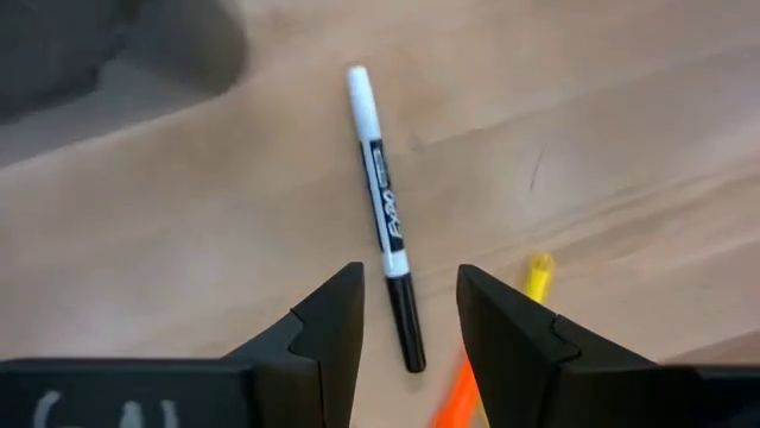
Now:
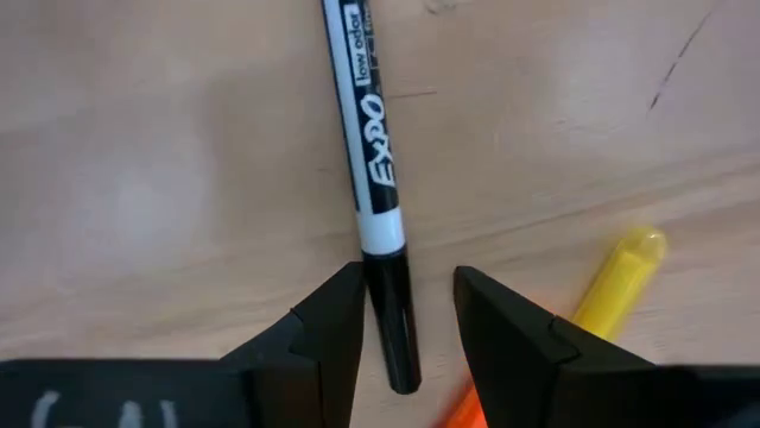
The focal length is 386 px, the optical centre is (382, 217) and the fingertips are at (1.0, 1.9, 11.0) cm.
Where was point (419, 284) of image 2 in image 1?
[420, 299]
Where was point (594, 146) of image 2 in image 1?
[505, 211]
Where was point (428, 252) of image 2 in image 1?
[423, 278]
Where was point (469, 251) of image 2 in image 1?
[448, 275]
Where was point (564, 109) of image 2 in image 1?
[486, 194]
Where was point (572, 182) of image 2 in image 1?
[497, 231]
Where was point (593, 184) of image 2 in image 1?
[508, 232]
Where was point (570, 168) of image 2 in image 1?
[495, 223]
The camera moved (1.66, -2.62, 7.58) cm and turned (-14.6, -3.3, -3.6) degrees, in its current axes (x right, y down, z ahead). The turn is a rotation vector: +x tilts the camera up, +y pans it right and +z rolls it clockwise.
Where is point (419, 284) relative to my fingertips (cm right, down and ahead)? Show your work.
In image 1: (420, 299)
Lens distortion: small
Corrected for the turn = (420, 299) rotated by (14.6, 3.3, 3.6) degrees = (440, 203)
Parallax in y = 203 − 284 = -81 px
Pixels from centre = 203 − 217 = -14 px
Depth = (focal length × move down − pixels from centre × move ahead) / parallax = (386 × (-2.62) − (-14) × 7.58) / (-81) = (-1011.32 − (-106.12)) / (-81) = -905.2 / (-81) = 11.2 cm
Right of the camera = (x − centre x) × depth / focal length = (419 − 382) × 11.2 / 386 = 1.1 cm
Down from the camera = (y − centre y) × depth / focal length = (284 − 217) × 11.2 / 386 = 1.9 cm
Offset = (right, down, depth) − fingertips = (1.1, 1.9, 11.2) − (1.0, 1.9, 11.0) = (0.1, 0.0, 0.2) cm
Between the fingers? yes
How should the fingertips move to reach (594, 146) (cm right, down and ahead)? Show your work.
In image 1: (505, 211)
Lens distortion: small
Corrected for the turn = (505, 211) rotated by (14.6, 3.3, 3.6) degrees = (538, 118)
Parallax in x = 538 − 594 = -56 px
Pixels from centre = 538 − 382 = 156 px
Depth = (focal length × move right − pixels from centre × move ahead) / parallax = (386 × 1.66 − 156 × 7.58) / (-56) = (640.76 − 1182.48) / (-56) = -541.72 / (-56) = 9.7 cm
Right of the camera = (x − centre x) × depth / focal length = (594 − 382) × 9.7 / 386 = 5.3 cm
Down from the camera = (y − centre y) × depth / focal length = (146 − 217) × 9.7 / 386 = -1.8 cm
Offset = (right, down, depth) − fingertips = (5.3, -1.8, 9.7) − (1.0, 1.9, 11.0) = (4.3, -3.7, -1.3) cm
Between the fingers? no
